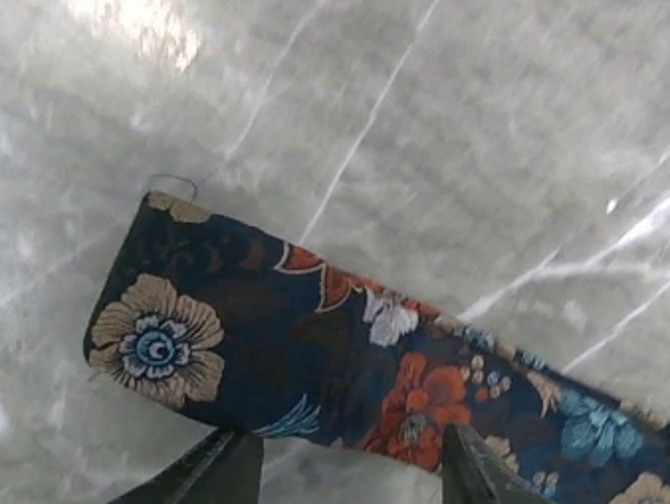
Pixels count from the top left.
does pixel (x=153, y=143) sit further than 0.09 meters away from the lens Yes
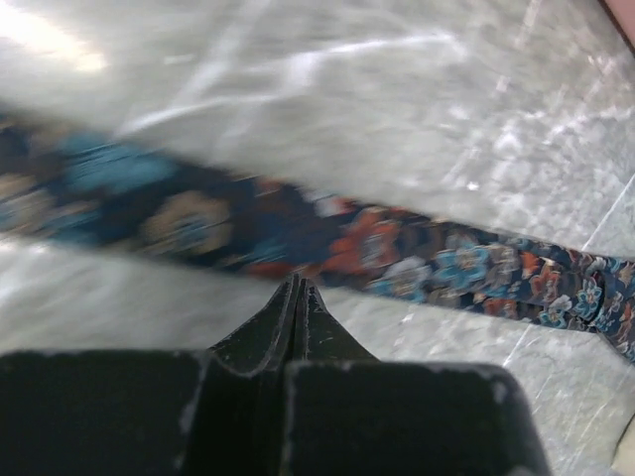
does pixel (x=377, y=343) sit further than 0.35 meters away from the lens No
